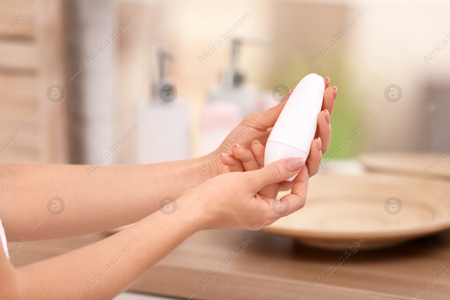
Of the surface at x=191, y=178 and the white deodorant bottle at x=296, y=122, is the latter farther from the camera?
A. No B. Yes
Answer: A.
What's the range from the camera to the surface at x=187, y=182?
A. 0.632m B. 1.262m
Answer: A.
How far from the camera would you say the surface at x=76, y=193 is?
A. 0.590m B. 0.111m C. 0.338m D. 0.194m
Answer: A.
